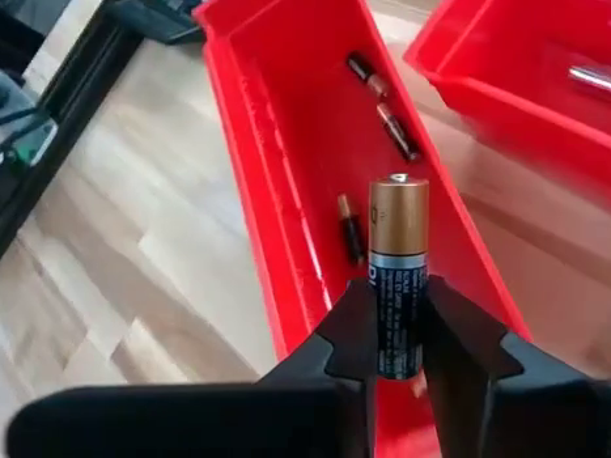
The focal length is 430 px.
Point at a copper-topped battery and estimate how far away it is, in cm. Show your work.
Location: (398, 191)
Endpoints: (398, 174), (398, 254)
Span in pixels = 254 - 174 = 80 px
True span: about 1.7 cm
Depth = focal length * true span / span in pixels = 430 * 1.7 / 80 = 9.1 cm
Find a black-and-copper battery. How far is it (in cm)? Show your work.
Location: (398, 274)
Endpoints: (395, 378), (399, 174)
Span in pixels = sqrt((399 - 395)^2 + (378 - 174)^2) = 204 px
True span: about 4.6 cm
Depth = focal length * true span / span in pixels = 430 * 4.6 / 204 = 9.7 cm
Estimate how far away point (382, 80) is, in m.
0.31
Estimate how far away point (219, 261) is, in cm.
34.6
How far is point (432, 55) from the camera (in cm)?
20.9
